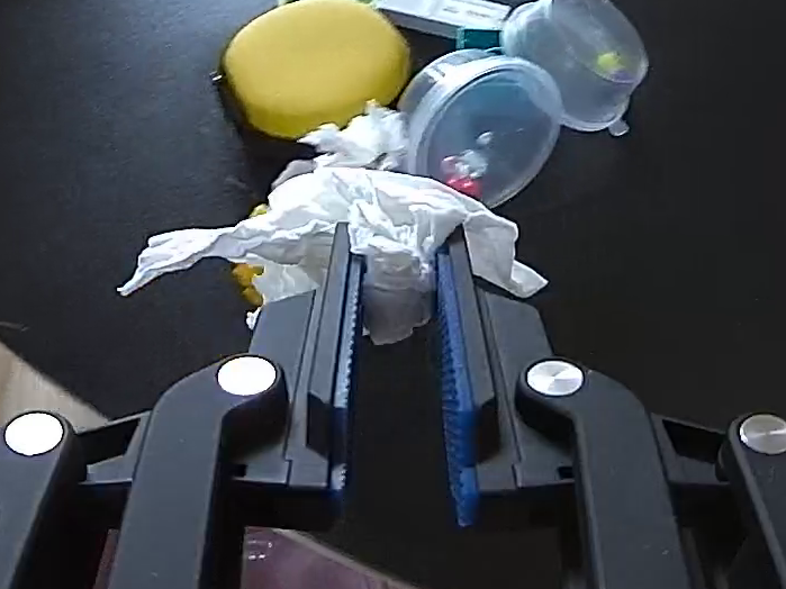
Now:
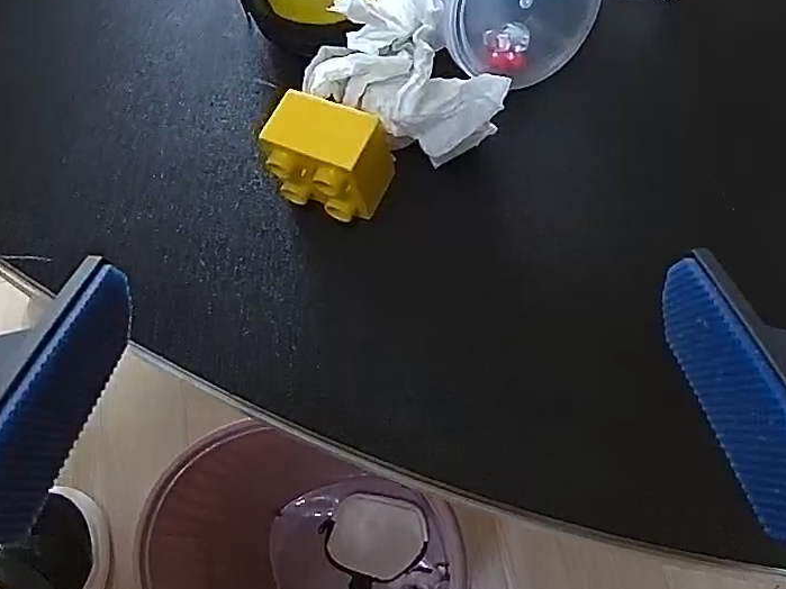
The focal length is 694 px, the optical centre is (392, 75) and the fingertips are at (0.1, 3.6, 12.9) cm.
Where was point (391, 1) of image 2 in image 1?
[360, 133]
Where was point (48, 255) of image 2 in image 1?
[25, 325]
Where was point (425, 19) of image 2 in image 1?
[390, 152]
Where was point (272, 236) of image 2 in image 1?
[235, 332]
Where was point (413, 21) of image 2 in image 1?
[379, 151]
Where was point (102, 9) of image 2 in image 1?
[85, 89]
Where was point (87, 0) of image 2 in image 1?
[70, 77]
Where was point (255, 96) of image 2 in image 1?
[226, 195]
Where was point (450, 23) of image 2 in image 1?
[413, 155]
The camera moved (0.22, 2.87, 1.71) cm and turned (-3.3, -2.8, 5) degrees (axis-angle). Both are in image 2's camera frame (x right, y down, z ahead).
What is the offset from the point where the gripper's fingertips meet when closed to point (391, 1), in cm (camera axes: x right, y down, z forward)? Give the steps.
In image 1: (360, 133)
Lens distortion: small
Corrected for the turn = (360, 133) rotated by (3.3, 2.8, -5) degrees = (397, 94)
Disparity in y = 94 - 1 = 93 px
Pixels from centre = 94 - 75 = 19 px
Depth = (focal length * move down - pixels from centre * move ahead) / disparity = (694 * 2.87 - 19 * 1.71) / 93 = (1991.78 - 32.49) / 93 = 1959.29 / 93 = 21.1 cm
Right of the camera = (x - centre x) * depth / focal length = (391 - 392) * 21.1 / 694 = 0.0 cm
Down from the camera = (y - centre y) * depth / focal length = (1 - 75) * 21.1 / 694 = -2.2 cm
From the fingertips = (right, down, depth) - fingertips = (0.0, -2.2, 21.1) - (0.1, 3.6, 12.9) = (-0.1, -5.8, 8.2) cm
Between the fingers? no
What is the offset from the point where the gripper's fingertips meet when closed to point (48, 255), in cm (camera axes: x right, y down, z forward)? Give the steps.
In image 1: (25, 325)
Lens distortion: too large to triangulate
Estimated depth: about 21.6 cm
Right of the camera: about -12.0 cm
Down from the camera: about 6.3 cm
From the fingertips = (right, down, depth) - fingertips = (-12.0, 6.3, 21.6) - (0.1, 3.6, 12.9) = (-12.1, 2.7, 8.7) cm
Between the fingers? no
